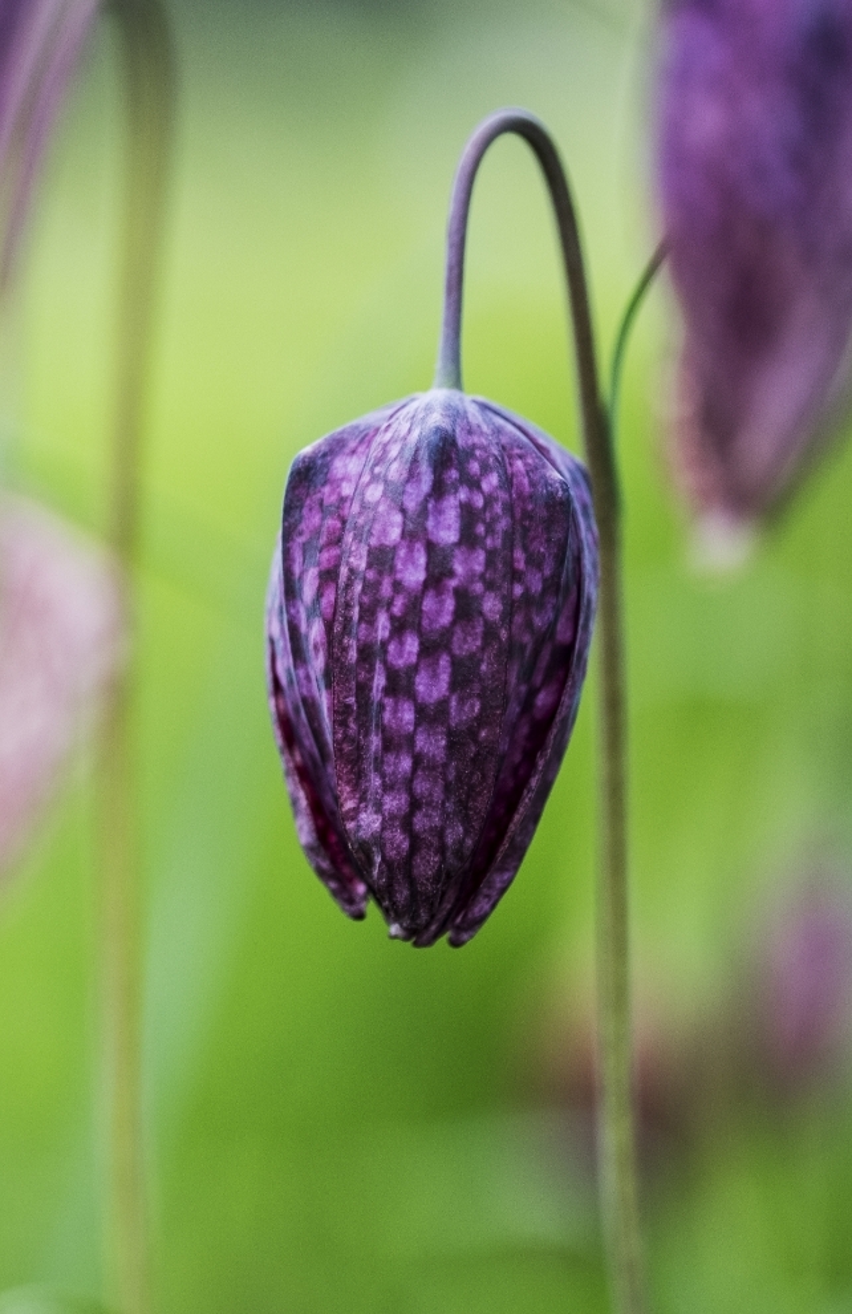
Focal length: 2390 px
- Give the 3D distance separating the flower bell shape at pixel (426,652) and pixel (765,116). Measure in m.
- 0.055 m
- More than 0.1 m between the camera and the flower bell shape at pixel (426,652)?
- yep
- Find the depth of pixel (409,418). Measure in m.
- 0.167 m
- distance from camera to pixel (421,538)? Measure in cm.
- 16.3 cm
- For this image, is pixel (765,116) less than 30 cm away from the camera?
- yep
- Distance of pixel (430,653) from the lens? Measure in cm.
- 16.2 cm
